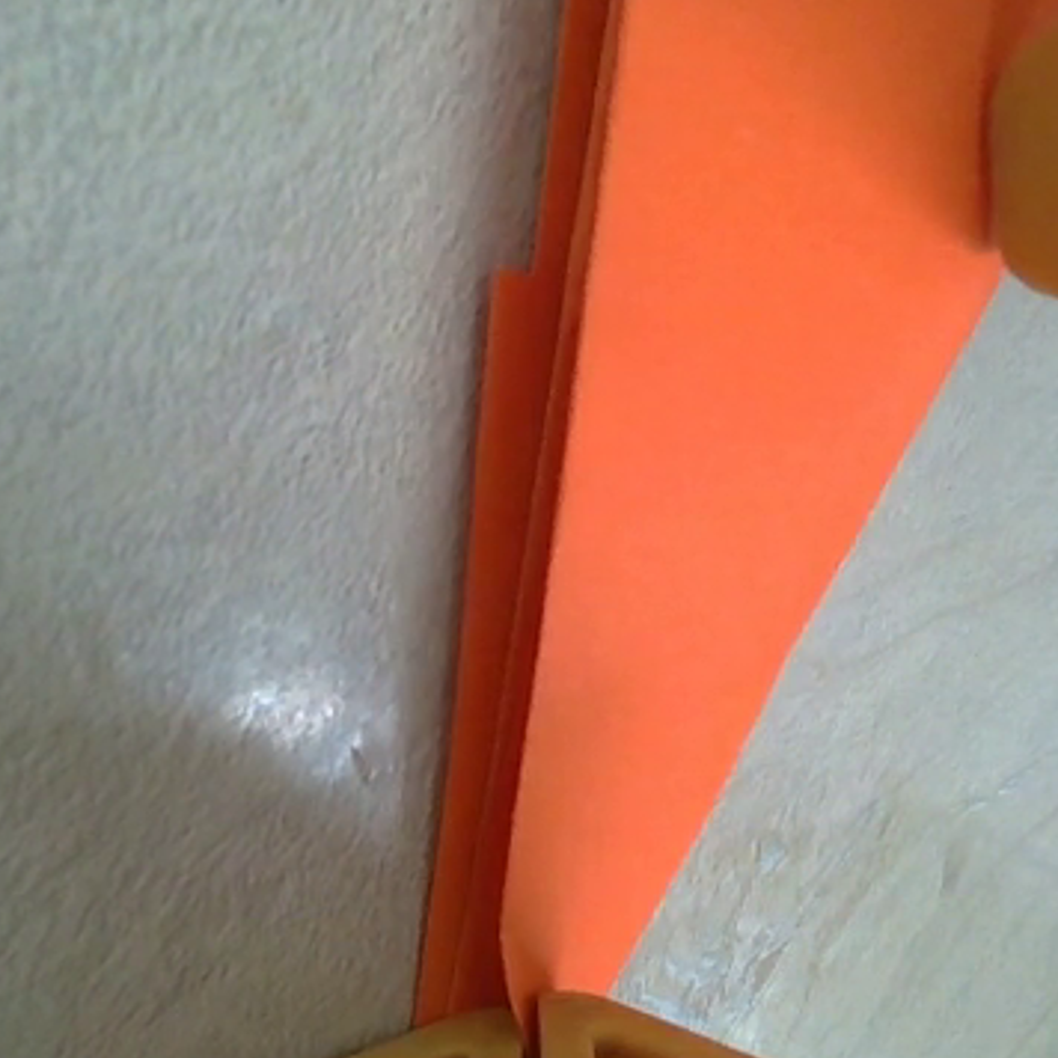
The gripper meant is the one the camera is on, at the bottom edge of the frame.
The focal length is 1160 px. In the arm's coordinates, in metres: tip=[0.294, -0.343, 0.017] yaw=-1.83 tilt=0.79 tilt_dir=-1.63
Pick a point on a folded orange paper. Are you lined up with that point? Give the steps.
Folded orange paper: at (732, 456)
Going straight down, the gripper lands at: (509, 1040)
Offset right in the image ≈ 0.019 m
Offset up in the image ≈ 0.046 m
Image right, in the arm's axes = (cos(yaw), sin(yaw)) = (cos(-1.83), sin(-1.83)) = (-0.256, -0.967)
Image up, in the arm's axes = (-sin(yaw), cos(yaw)) = (0.967, -0.256)
Move = offset right × image right + offset up × image up = 0.019 × (-0.256, -0.967) + 0.046 × (0.967, -0.256) = (0.040, -0.030) m
Target = tip + move = (0.294, -0.343) + (0.040, -0.030) = (0.334, -0.373) m
Distance to move = √(0.040² + (-0.030)²) = 0.050 m
Lined up (within 0.02 m)? 0.050 ≥ 0.02, so no
